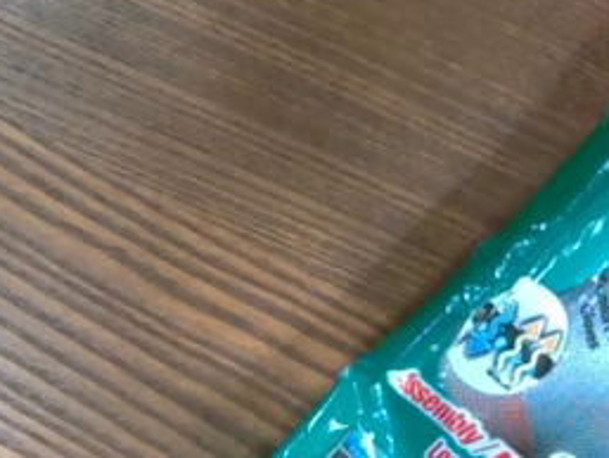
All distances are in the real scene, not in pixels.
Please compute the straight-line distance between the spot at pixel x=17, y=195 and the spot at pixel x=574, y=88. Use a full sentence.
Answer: A string stretched from the spot at pixel x=17, y=195 to the spot at pixel x=574, y=88 would measure 6.0 inches.
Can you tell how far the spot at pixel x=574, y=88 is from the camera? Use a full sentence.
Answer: The spot at pixel x=574, y=88 is at a depth of 8.6 inches.
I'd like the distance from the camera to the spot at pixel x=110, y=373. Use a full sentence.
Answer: Looking through the camera, the spot at pixel x=110, y=373 is about 8.4 inches away.
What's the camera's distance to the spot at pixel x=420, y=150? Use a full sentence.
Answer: The estimated depth of the spot at pixel x=420, y=150 from the camera is 8.5 inches.
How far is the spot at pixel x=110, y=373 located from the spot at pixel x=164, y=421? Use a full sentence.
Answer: The Euclidean distance from the spot at pixel x=110, y=373 to the spot at pixel x=164, y=421 measures 0.8 inches.
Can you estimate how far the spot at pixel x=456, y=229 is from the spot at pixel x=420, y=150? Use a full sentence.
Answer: The Euclidean distance from the spot at pixel x=420, y=150 to the spot at pixel x=456, y=229 measures 0.9 inches.
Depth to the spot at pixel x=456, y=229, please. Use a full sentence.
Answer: The estimated depth of the spot at pixel x=456, y=229 from the camera is 8.6 inches.
